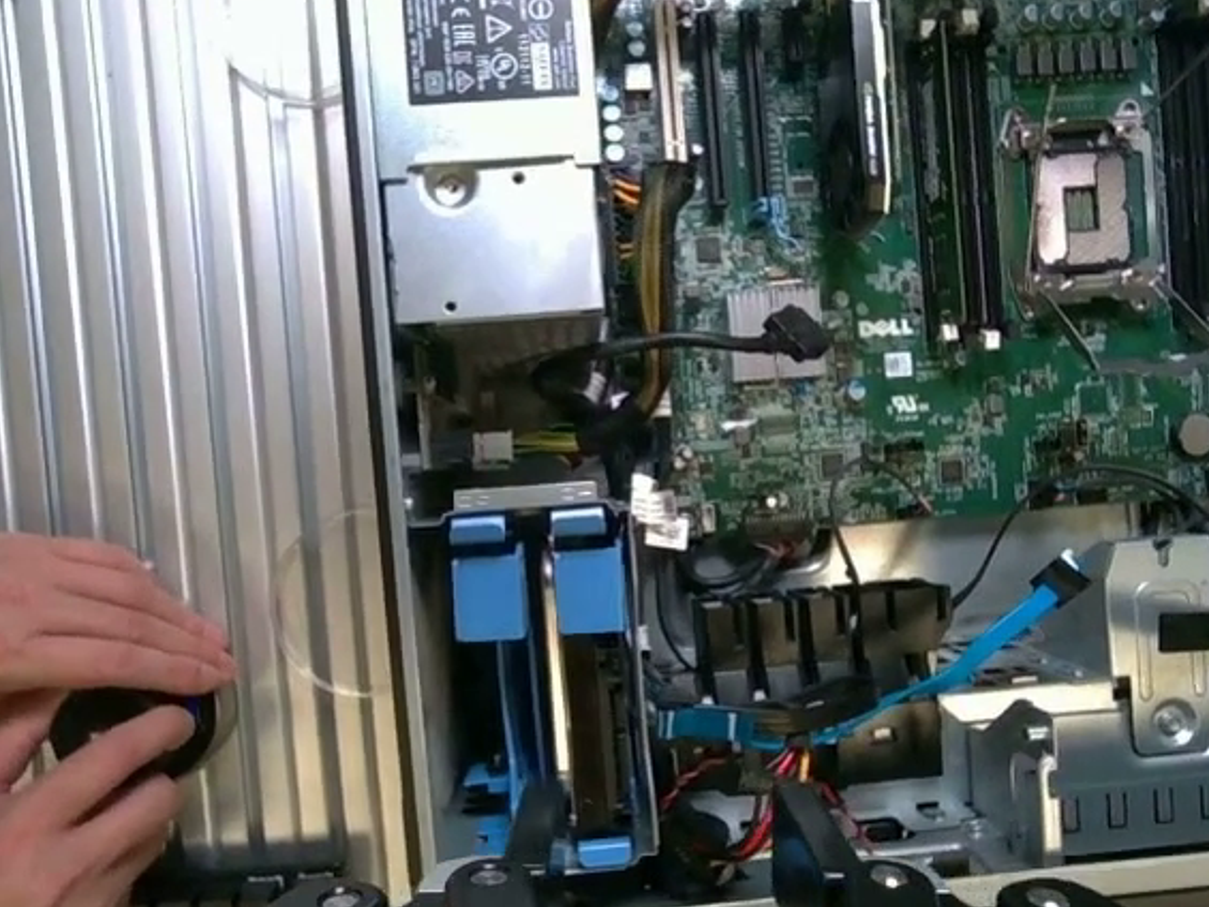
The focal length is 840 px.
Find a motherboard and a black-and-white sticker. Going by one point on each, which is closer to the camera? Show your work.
Motherboard: at (1028, 266), depth ≈ 40.1 cm
Black-and-white sticker: at (491, 28), depth ≈ 24.8 cm
Depths: 24.8 < 40.1
Answer: black-and-white sticker
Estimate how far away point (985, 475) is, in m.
0.411
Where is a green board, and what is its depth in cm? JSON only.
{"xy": [981, 416], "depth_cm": 41.0}
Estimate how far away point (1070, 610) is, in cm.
35.2
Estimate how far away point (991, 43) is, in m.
0.401
